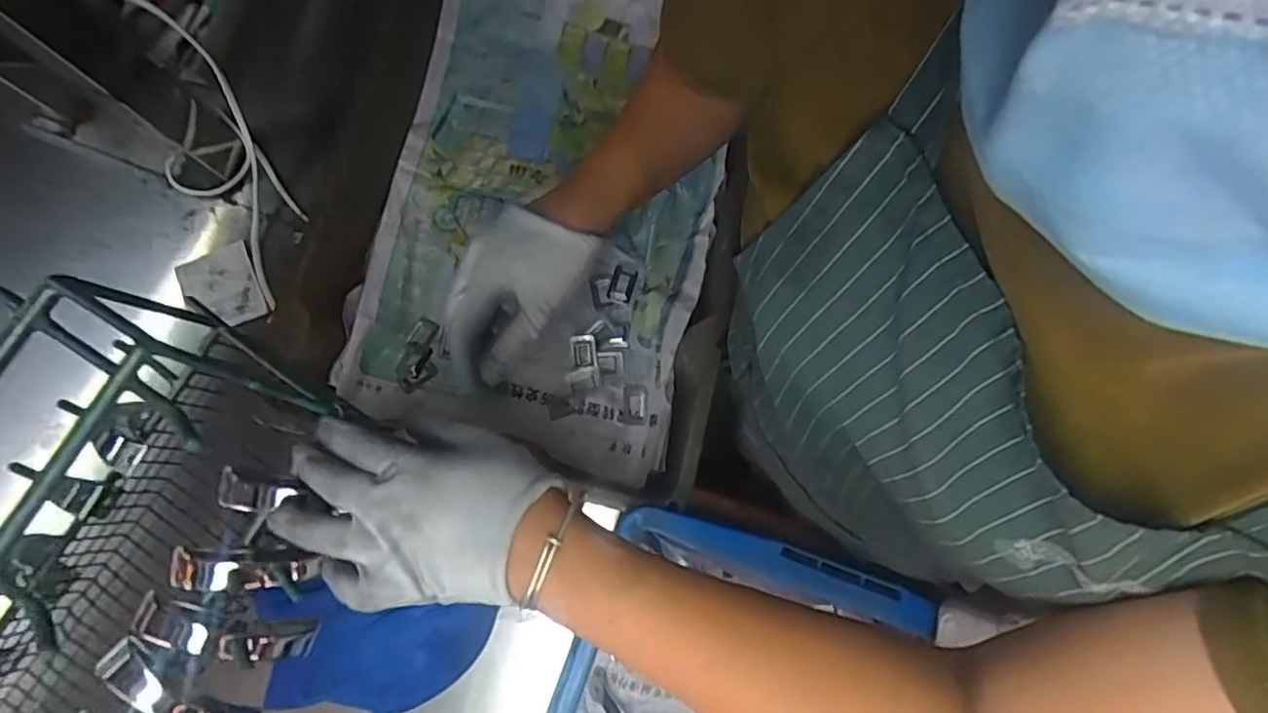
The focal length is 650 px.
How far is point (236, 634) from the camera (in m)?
0.353
